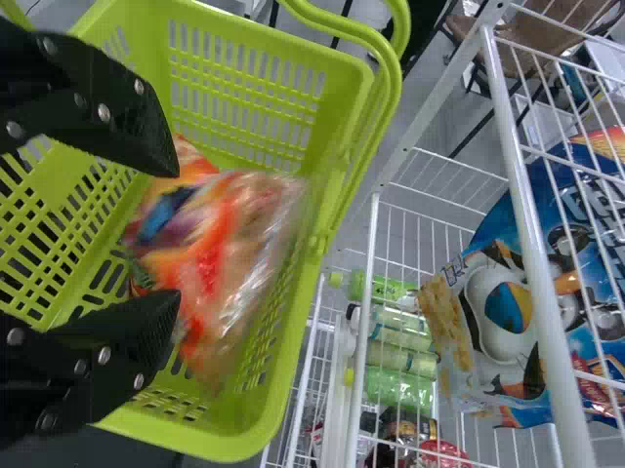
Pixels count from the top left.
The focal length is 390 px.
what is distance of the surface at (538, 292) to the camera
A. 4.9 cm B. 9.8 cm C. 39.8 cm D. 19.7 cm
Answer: D. 19.7 cm
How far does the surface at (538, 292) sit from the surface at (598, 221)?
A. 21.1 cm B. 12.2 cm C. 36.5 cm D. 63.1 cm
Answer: A. 21.1 cm
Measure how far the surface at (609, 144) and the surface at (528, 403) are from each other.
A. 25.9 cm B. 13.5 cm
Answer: A. 25.9 cm
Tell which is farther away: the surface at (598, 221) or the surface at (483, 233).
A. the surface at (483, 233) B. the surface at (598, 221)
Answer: A. the surface at (483, 233)
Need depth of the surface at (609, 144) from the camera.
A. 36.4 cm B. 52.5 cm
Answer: A. 36.4 cm
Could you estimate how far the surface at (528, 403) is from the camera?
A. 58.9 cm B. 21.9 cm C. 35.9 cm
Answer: C. 35.9 cm
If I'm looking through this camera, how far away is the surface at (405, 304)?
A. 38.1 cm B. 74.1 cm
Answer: B. 74.1 cm
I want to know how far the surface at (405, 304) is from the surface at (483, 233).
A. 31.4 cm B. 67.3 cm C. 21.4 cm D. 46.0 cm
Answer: A. 31.4 cm
